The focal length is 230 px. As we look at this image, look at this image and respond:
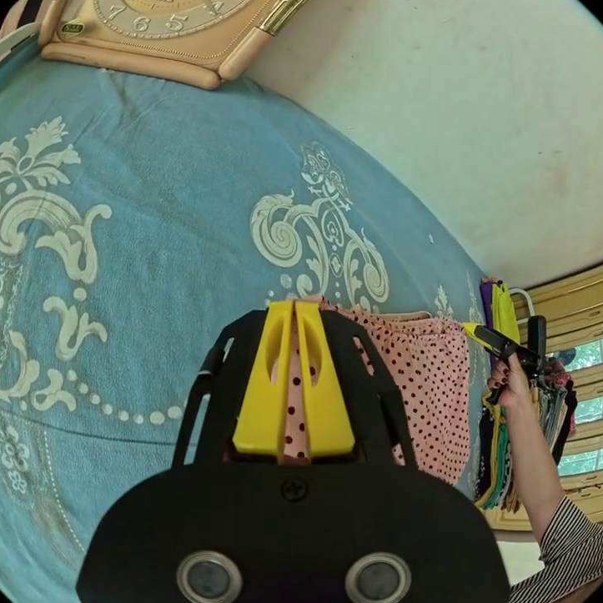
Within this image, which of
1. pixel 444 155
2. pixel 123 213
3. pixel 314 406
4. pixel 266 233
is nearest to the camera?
pixel 314 406

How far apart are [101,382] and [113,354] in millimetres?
19

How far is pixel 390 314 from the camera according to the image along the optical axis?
29.6cm

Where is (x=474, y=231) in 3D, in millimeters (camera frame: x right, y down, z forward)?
(569, -234, 628)

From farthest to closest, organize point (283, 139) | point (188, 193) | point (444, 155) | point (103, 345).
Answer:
point (444, 155), point (283, 139), point (188, 193), point (103, 345)

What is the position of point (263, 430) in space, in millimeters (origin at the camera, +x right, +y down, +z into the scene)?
(-11, 39, 63)

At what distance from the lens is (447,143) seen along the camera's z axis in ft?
1.181

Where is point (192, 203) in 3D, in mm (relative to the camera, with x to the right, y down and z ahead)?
(-88, -81, 170)

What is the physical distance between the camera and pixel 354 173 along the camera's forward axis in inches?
13.28

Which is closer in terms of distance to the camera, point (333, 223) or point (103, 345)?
point (103, 345)

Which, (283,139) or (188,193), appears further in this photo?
(283,139)

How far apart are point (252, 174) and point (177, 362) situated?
0.616ft

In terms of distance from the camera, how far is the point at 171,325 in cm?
14.0

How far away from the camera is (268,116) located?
256mm

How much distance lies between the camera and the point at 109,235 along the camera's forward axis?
0.412ft

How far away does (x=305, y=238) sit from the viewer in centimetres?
23.5

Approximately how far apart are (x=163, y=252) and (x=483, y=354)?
82.7 centimetres

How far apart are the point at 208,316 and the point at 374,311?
0.641ft

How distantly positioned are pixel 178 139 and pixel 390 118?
36.2 cm

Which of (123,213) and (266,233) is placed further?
(266,233)

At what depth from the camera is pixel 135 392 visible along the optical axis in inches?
4.51

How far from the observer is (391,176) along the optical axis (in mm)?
432

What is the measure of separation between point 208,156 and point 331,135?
0.246 meters
